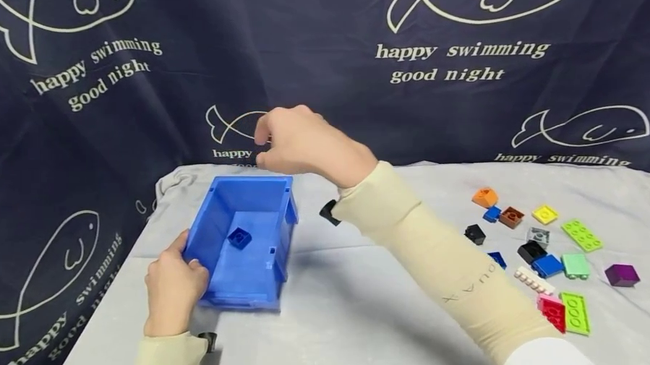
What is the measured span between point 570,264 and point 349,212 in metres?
0.464

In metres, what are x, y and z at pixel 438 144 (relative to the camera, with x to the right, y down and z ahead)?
(0.247, -0.091, 0.731)

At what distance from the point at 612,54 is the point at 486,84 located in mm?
180

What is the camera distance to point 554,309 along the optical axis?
510 millimetres

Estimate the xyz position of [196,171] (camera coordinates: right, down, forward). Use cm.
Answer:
(-30.6, -3.0, 82.1)

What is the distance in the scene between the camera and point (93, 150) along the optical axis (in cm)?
61.7

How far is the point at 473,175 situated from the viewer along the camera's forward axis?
68.8 cm

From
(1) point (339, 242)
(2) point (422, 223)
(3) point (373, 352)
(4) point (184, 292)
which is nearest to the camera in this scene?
(2) point (422, 223)

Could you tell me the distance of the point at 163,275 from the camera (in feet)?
1.528

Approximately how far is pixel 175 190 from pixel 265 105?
1.050ft

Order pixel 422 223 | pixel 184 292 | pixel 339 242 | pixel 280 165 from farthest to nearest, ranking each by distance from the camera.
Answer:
pixel 339 242 > pixel 184 292 > pixel 280 165 > pixel 422 223

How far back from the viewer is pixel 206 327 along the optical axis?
562 millimetres

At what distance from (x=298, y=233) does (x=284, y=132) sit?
0.365m

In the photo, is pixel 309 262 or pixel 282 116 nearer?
pixel 282 116

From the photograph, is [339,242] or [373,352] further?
[339,242]

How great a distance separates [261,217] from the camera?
68.3cm

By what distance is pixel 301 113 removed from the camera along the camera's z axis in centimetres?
36.7

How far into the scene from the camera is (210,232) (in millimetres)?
630

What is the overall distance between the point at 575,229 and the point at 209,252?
66.4 centimetres

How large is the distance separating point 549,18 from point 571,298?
18.41 inches

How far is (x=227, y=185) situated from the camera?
2.208 feet

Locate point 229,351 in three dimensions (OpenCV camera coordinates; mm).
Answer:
(-145, 286, 528)

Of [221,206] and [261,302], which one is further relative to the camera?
[221,206]
